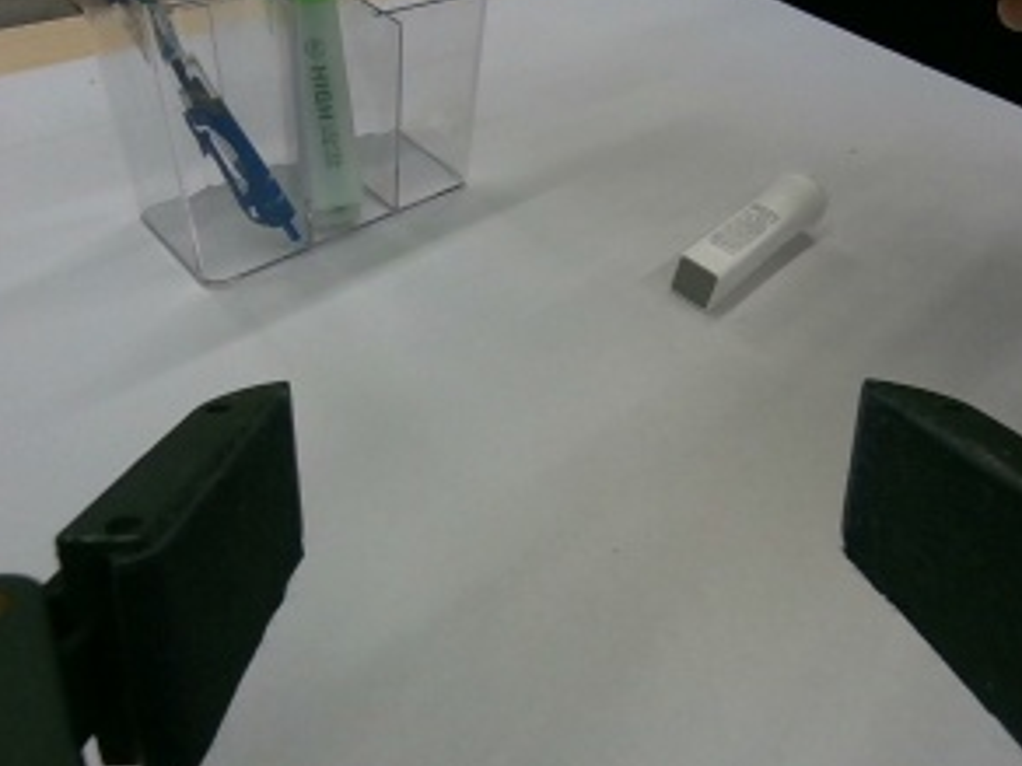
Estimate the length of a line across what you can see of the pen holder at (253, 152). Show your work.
Real size ~ 13.1 cm
Opposite edges: (113, 117), (470, 117)
Size in the image = 470 - 113 = 357 px
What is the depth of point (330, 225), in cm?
29.7
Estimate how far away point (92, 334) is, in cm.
25.4
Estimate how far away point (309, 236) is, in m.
0.292
